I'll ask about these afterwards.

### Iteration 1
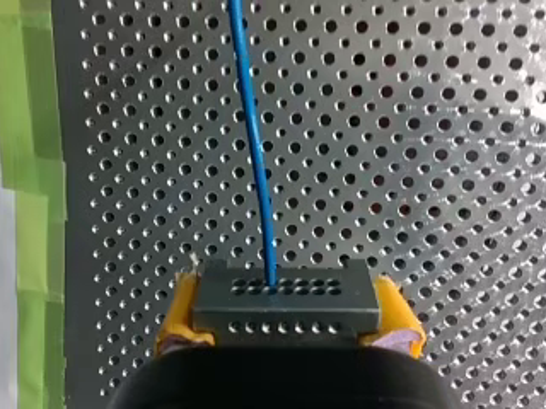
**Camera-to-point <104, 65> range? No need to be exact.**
roughly 37 centimeters


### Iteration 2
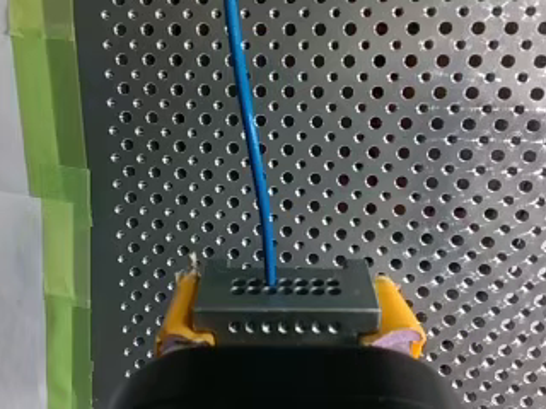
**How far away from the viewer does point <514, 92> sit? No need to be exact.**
roughly 33 centimeters

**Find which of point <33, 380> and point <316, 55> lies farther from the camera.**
point <33, 380>


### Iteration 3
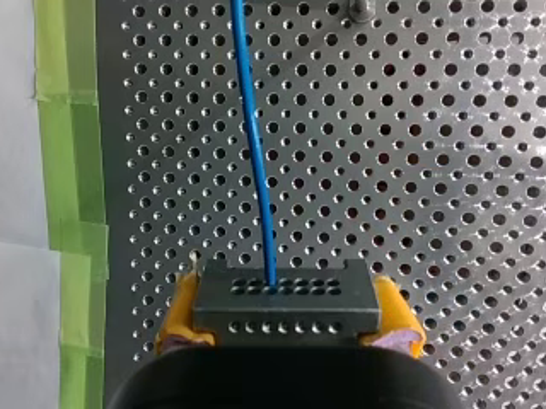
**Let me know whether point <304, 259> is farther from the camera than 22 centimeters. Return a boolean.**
true


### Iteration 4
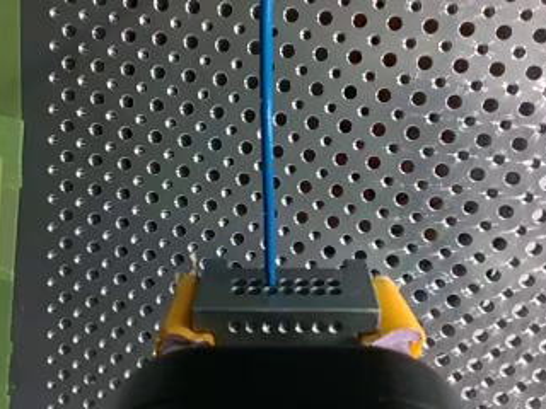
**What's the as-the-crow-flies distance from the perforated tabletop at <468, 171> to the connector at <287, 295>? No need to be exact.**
roughly 23 centimeters

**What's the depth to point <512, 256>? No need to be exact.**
roughly 31 centimeters

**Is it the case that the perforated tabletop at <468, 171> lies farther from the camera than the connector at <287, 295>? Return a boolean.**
true

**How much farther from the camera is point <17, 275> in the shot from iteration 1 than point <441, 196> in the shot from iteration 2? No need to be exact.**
6 centimeters

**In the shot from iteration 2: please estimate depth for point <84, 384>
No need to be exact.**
roughly 44 centimeters

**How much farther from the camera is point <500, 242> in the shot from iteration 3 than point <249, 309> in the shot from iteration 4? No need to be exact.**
25 centimeters

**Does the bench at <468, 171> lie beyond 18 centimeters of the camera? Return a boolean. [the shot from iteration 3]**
true

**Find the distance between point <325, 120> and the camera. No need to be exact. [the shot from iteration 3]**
roughly 37 centimeters

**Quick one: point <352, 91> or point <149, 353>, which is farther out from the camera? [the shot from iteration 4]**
point <149, 353>

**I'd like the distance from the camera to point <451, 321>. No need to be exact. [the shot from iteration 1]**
roughly 38 centimeters

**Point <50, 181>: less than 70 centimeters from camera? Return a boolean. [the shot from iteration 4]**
true

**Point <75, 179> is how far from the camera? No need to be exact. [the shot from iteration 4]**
roughly 35 centimeters

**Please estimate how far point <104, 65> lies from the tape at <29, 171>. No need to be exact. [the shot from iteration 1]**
roughly 10 centimeters

